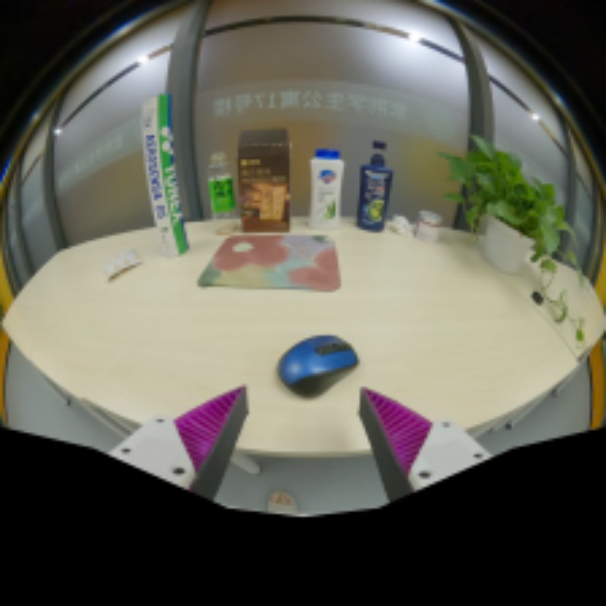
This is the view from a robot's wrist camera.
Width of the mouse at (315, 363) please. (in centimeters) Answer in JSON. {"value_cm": 5.5}
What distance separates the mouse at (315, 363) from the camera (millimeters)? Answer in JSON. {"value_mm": 235}
